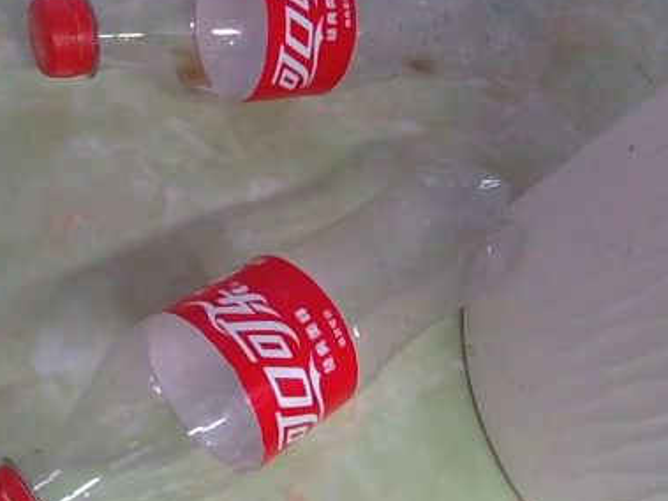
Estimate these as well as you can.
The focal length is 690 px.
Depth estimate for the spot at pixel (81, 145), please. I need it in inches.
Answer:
roughly 10.9in
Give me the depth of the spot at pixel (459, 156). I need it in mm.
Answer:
roughly 386mm
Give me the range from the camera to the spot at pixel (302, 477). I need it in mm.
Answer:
roughly 269mm
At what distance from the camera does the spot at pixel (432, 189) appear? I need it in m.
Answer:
roughly 0.300m
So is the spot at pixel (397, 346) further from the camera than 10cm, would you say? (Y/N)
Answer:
Y
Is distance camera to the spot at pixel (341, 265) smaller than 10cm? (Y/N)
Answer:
N
